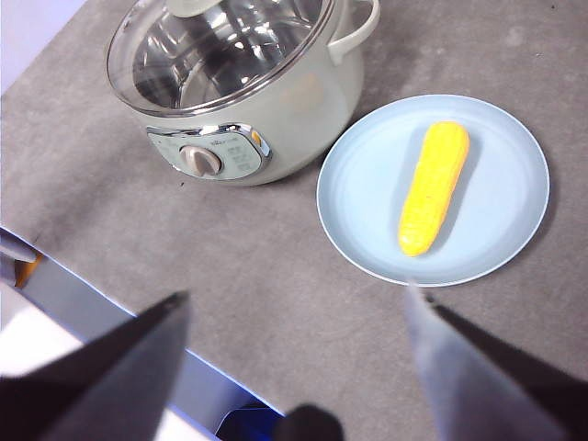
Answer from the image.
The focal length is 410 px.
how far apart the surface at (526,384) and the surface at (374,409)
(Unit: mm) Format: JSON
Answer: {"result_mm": 273}
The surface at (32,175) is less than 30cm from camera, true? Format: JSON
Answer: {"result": false}
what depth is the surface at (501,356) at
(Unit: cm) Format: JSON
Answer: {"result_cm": 9.0}
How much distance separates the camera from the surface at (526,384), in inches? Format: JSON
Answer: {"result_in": 3.1}
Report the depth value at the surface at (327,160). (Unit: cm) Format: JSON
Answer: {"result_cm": 41.6}
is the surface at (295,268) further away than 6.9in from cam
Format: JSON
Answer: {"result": true}
